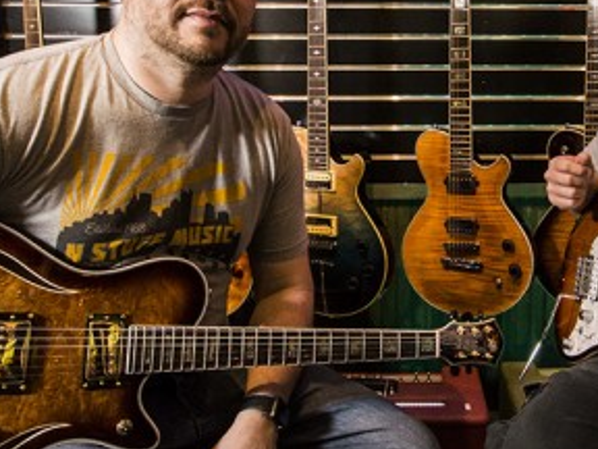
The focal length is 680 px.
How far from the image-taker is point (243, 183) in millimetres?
1684

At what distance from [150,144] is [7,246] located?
1.12 feet

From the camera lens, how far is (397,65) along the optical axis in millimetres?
2569

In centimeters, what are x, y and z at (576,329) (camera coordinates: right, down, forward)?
(76, 29, 175)

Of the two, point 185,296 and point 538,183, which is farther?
point 538,183

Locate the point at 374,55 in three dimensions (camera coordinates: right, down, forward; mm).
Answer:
(304, -652, 2574)

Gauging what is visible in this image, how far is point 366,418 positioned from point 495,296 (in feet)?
2.76

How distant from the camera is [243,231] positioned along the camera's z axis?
1715 millimetres

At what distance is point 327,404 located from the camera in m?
1.74

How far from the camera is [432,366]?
9.15 feet

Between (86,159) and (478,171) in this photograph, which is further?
(478,171)

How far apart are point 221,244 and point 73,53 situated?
53cm

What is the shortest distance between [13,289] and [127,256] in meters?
0.22

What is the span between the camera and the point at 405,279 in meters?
2.67

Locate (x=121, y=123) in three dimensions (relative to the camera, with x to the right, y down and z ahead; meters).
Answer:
(-0.36, -0.22, 1.57)

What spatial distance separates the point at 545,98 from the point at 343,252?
38.3 inches

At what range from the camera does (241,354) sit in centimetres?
157

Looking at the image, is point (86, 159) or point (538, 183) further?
point (538, 183)

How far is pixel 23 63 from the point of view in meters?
1.57

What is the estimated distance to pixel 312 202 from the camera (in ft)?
7.97

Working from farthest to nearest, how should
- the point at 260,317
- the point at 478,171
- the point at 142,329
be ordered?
the point at 478,171 → the point at 260,317 → the point at 142,329

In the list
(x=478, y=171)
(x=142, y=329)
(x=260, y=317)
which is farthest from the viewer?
(x=478, y=171)

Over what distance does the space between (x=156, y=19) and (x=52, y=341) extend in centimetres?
69
